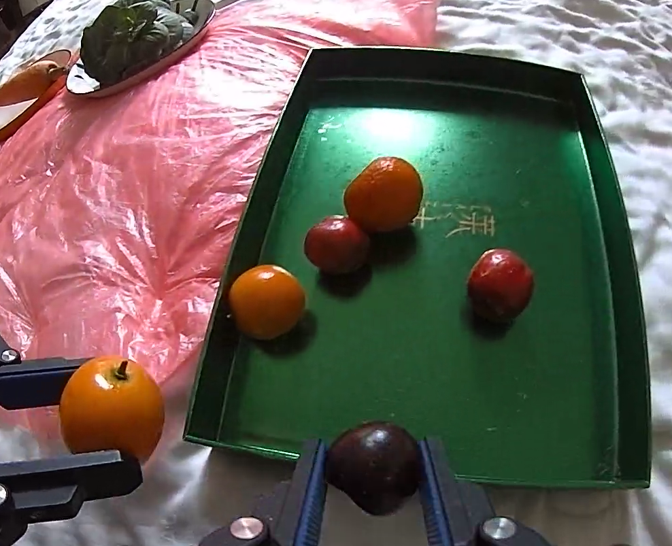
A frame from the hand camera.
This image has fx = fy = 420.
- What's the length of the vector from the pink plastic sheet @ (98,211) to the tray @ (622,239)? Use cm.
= 34.5
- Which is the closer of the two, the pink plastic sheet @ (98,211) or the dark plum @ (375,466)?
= dark plum
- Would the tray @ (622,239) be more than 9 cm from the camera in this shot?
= yes
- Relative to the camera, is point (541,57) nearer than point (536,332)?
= no
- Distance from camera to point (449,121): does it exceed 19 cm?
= yes
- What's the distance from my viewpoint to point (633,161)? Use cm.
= 24.9
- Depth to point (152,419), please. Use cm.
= 12.9
